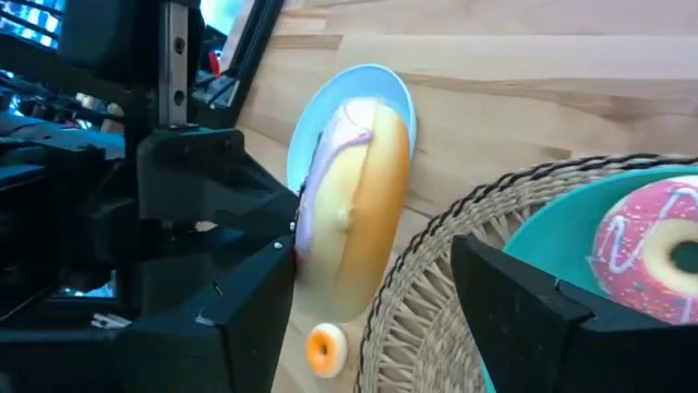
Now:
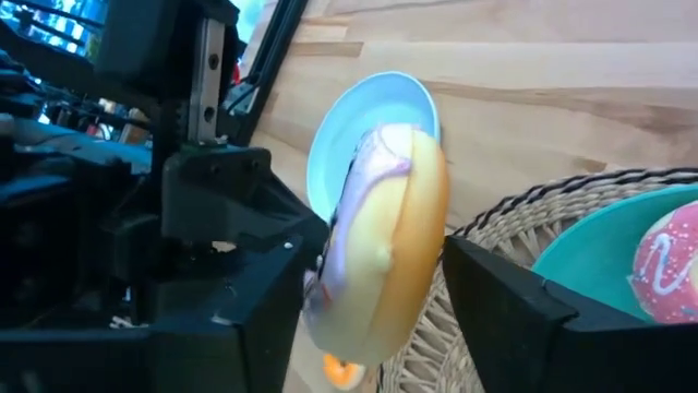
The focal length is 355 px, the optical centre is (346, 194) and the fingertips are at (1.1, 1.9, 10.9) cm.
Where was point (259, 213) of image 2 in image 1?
[234, 191]
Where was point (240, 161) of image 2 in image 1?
[213, 142]
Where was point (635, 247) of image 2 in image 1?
[595, 229]
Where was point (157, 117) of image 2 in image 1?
[126, 101]
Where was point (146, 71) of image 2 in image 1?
[112, 55]
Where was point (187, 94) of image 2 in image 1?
[155, 78]
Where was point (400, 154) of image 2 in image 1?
[362, 125]
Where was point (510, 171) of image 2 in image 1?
[483, 161]
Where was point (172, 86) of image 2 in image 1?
[141, 72]
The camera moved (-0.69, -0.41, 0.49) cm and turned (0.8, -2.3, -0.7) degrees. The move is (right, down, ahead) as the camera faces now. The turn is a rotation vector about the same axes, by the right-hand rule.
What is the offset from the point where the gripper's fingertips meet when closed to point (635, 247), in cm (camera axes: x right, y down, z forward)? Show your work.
Same point in image 1: (595, 229)
Lens distortion: small
Corrected for the turn = (595, 229) rotated by (-0.8, 2.3, 0.7) degrees = (617, 238)
Parallax in x = 617 − 635 = -18 px
Pixels from centre = 617 − 346 = 271 px
Depth = (focal length × move right − pixels from centre × move ahead) ÷ parallax = (355 × (-0.69) − 271 × 0.49) ÷ (-18) = (-244.95 − 132.79) ÷ (-18) = -377.74 ÷ (-18) = 21.0 cm
Right of the camera ≈ 17.3 cm
Down from the camera ≈ 3.2 cm
Offset = (right, down, depth) − fingertips = (17.3, 3.2, 21.0) − (1.1, 1.9, 10.9) = (16.2, 1.3, 10.1) cm
Between the fingers? no
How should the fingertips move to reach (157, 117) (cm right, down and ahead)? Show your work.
Same point in image 1: (126, 101)
Lens distortion: small, but the parallax is too slight for a reliable depth
Estimated depth ≈ 12.9 cm
Right of the camera = (x − centre x) × depth ÷ focal length = (157 − 346) × 12.9 ÷ 355 = -6.9 cm
Down from the camera = (y − centre y) × depth ÷ focal length = (117 − 194) × 12.9 ÷ 355 = -2.8 cm
Offset = (right, down, depth) − fingertips = (-6.9, -2.8, 12.9) − (1.1, 1.9, 10.9) = (-8.0, -4.7, 2.0) cm
Between the fingers? no
